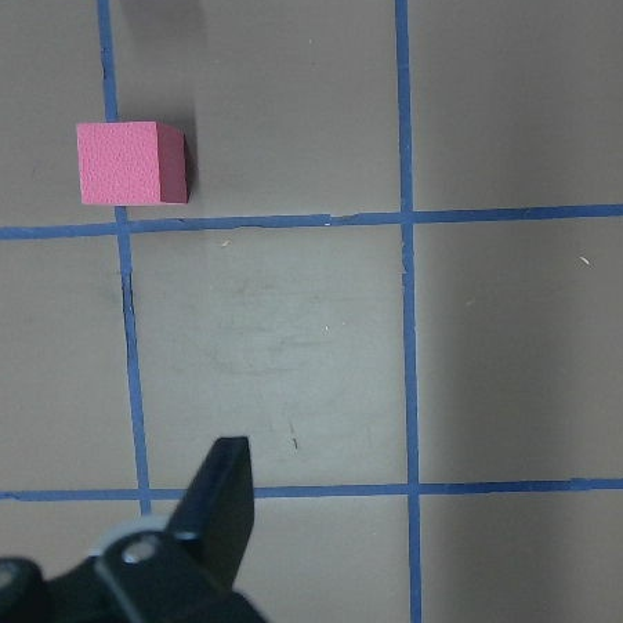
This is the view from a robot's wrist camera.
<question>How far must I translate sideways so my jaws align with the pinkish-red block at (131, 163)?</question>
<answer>In the left-right direction, the pinkish-red block at (131, 163) is displaced from the claw by 214 mm left.</answer>
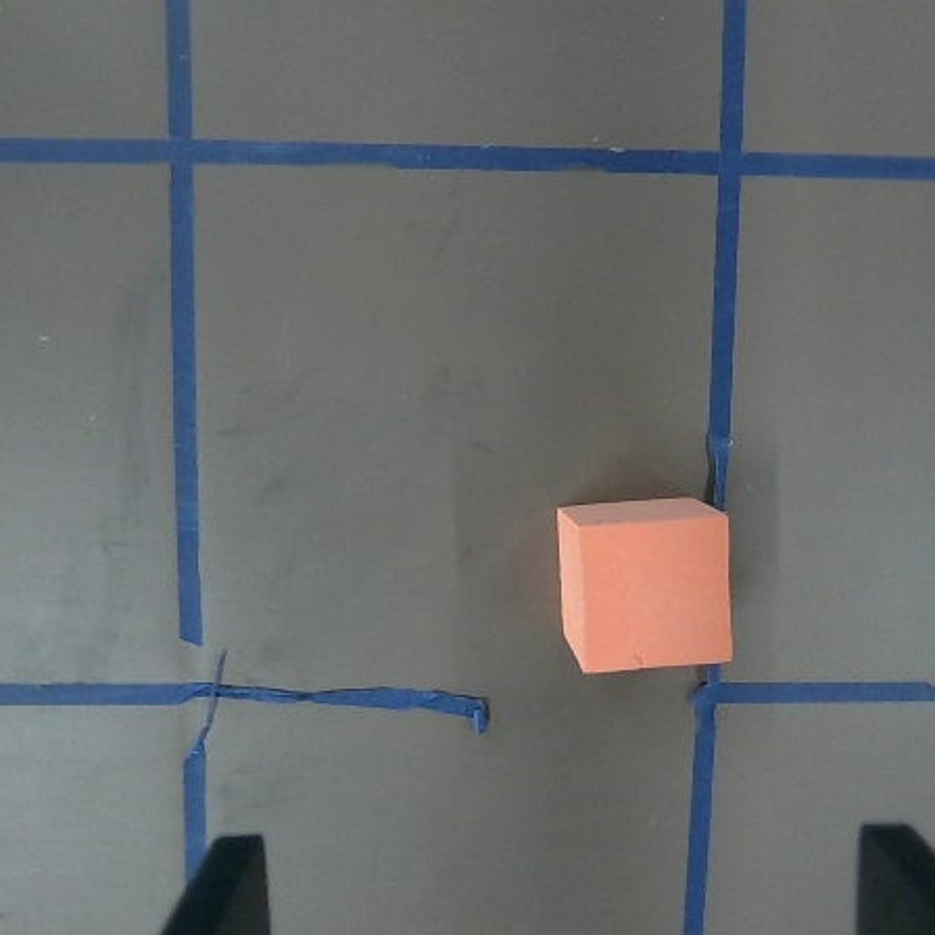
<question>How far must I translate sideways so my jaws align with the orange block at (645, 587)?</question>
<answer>In the left-right direction, the orange block at (645, 587) is displaced from the claw by 50 mm right.</answer>
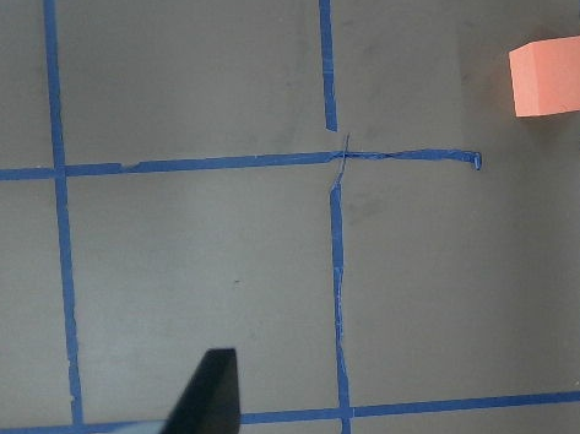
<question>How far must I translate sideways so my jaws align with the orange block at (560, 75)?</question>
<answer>In the left-right direction, the orange block at (560, 75) is displaced from the claw by 143 mm right.</answer>
